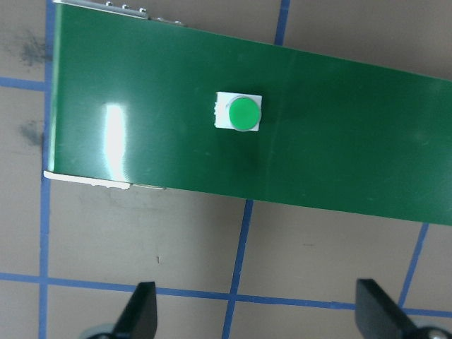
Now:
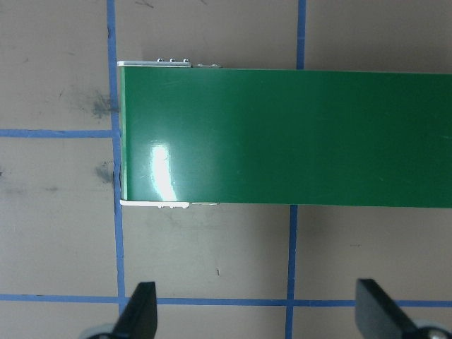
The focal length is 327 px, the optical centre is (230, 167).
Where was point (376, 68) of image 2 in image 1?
[361, 56]
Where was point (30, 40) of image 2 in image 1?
out of view
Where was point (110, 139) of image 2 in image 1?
[42, 93]
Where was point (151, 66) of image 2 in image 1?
[97, 10]
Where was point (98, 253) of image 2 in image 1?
[18, 226]
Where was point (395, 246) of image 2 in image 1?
[348, 249]
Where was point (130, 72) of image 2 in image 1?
[69, 12]
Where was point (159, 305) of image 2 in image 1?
[87, 289]
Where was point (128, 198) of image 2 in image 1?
[55, 170]
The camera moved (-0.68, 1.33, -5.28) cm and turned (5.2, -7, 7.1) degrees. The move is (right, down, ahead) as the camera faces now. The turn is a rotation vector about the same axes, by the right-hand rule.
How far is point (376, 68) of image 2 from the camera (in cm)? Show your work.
In image 1: (361, 56)
Lens distortion: small
Without the rotation = (361, 56) rotated by (-5.2, 7, -7.1) degrees = (391, 65)
Shift in x = 391 - 376 = 15 px
Pixels from centre = 391 - 230 = 161 px
Depth = (focal length * move right - pixels from centre * move ahead) / shift = (327 * (-0.68) - 161 * (-5.28)) / 15 = (-222.36 - (-850.08)) / 15 = 627.72 / 15 = 41.8 cm
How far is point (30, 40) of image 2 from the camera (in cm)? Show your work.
In image 1: out of view, so can't triangulate
Depth by eye ≈ 42.2 cm
